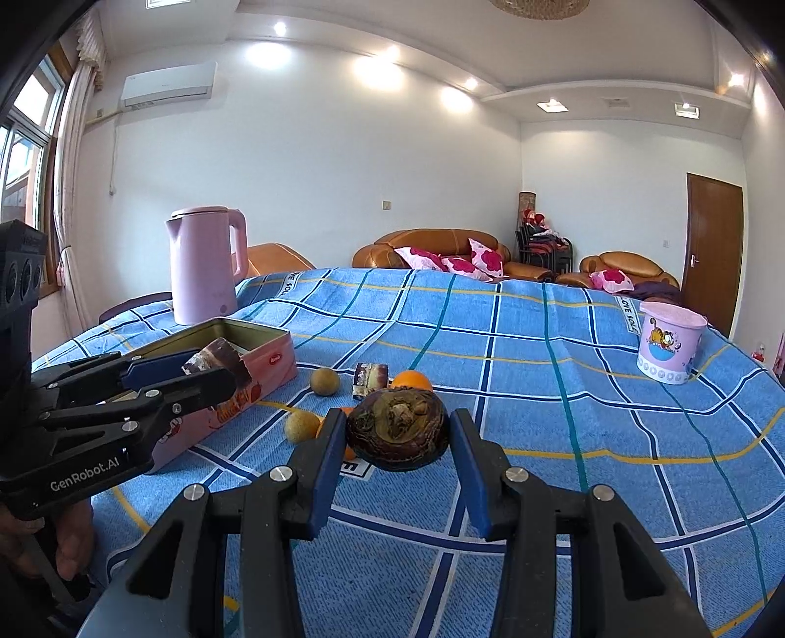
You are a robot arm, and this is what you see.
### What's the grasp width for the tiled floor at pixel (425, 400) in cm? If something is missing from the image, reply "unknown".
unknown

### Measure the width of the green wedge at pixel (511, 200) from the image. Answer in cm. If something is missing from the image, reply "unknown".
unknown

### Tell me how wide the brown corm at pixel (398, 430) is. Answer in cm. If something is missing from the image, reply "unknown".
Approx. 3.9 cm.

